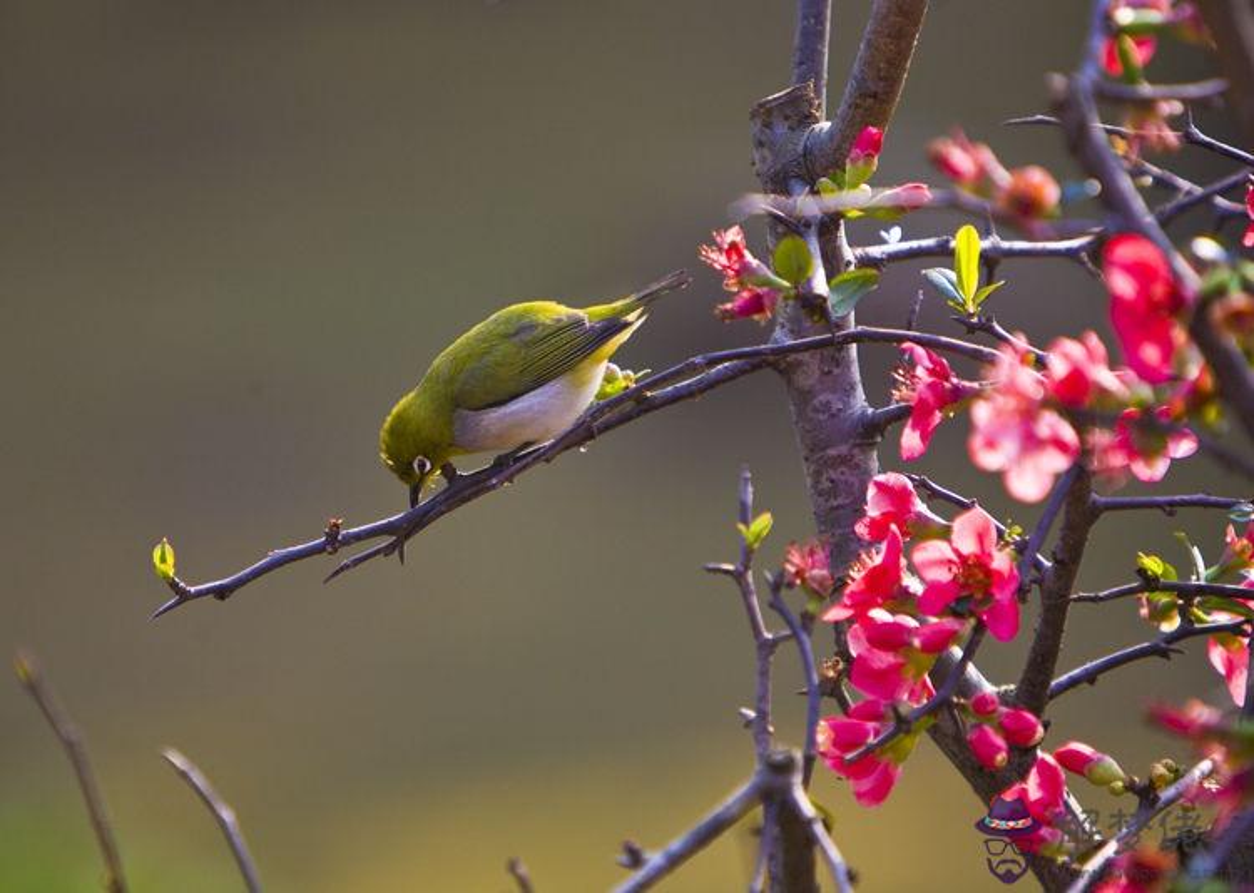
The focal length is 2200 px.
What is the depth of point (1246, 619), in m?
0.627
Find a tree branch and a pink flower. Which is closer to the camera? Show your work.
Tree branch: at (581, 433), depth ≈ 69.9 cm
Pink flower: at (1020, 430), depth ≈ 54.8 cm
Compare the depths: 54.8 < 69.9
Closer: pink flower
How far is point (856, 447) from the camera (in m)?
0.694
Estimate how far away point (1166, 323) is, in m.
0.532
